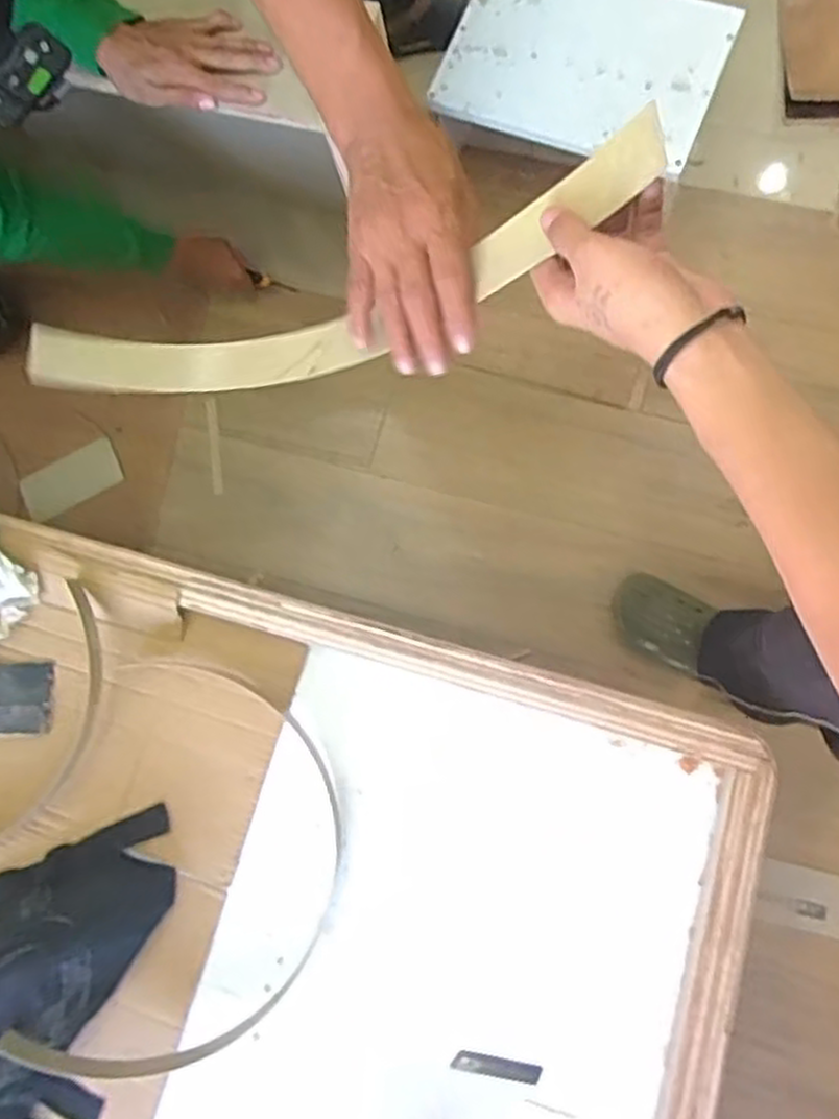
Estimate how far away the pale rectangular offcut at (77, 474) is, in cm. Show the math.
Opposite edges: (24, 506), (117, 456)
Real span ≈ 17.8 cm
Apparent span = √((117 - 24)² + (506 - 456)²) = 106 px
Focal length ≈ 830 px
Distance from the camera = focal length · real span / apparent span = 830 · 17.8 / 106 = 139.4 cm
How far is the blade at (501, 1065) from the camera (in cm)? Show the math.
Opposite edges: (452, 1059), (541, 1076)
Real span ≈ 8.6 cm
Apparent span = √((541 - 452)² + (1076 - 1059)²) = 91 px
Distance from the camera = focal length · real span / apparent span = 830 · 8.6 / 91 = 78.4 cm
